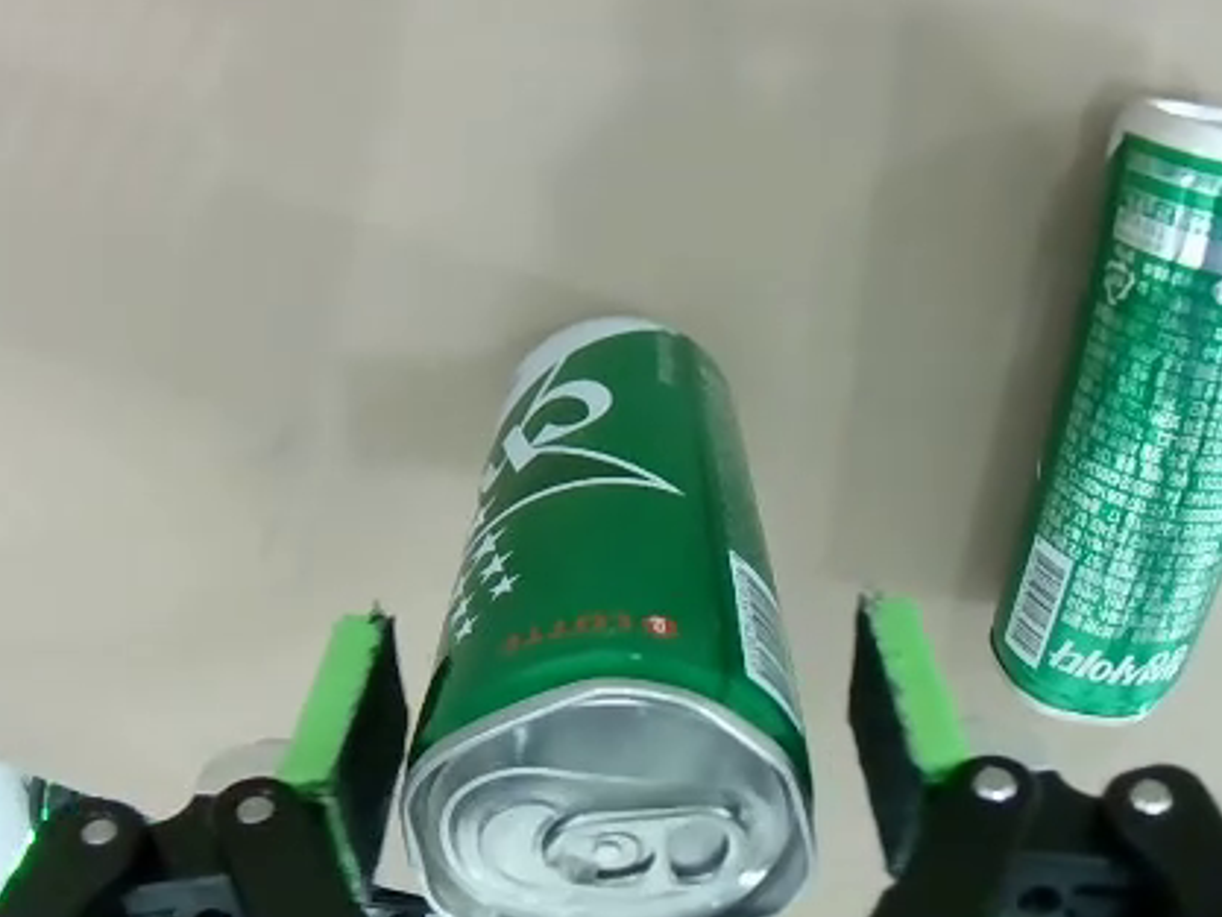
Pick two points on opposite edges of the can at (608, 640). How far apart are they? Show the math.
Real size ≈ 4.3 cm
Edges: (438, 672), (778, 609)
Size in the image = sqrt((778 - 438)^2 + (672 - 609)^2) = 346 px
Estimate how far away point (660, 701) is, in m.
0.104
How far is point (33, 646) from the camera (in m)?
0.267
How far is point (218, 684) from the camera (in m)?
0.267
